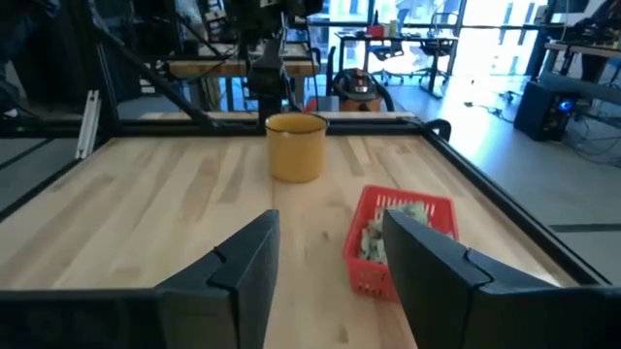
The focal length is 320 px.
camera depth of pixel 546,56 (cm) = 331
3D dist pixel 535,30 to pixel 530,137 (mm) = 1874
